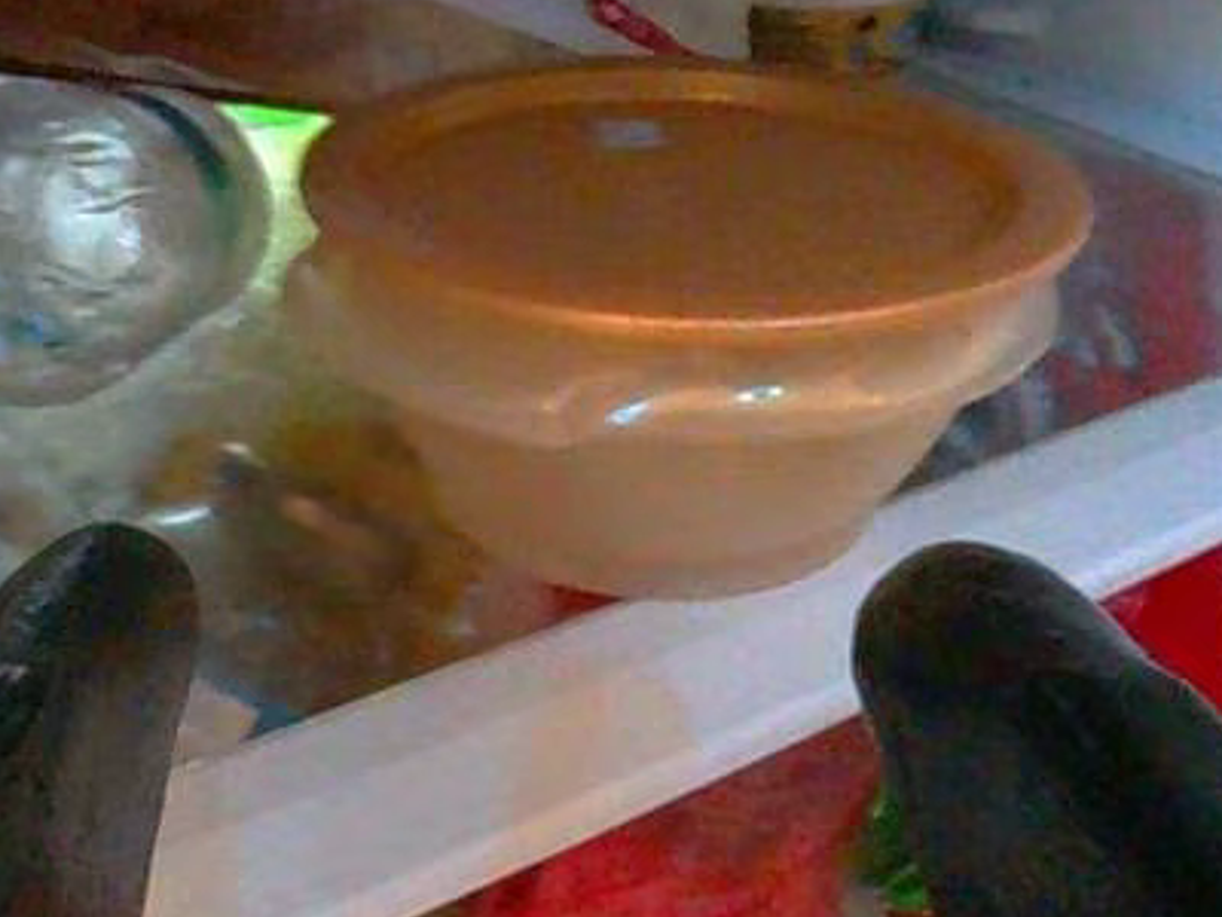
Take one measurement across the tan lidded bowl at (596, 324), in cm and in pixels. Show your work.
Physical size ~ 10.7 cm
Edge pixels: (287, 294), (1029, 366)
Size in the image = sqrt((1029 - 287)**2 + (366 - 294)**2) = 745 px
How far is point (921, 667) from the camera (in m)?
0.093
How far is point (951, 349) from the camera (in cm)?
16.5
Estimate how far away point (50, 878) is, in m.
0.067
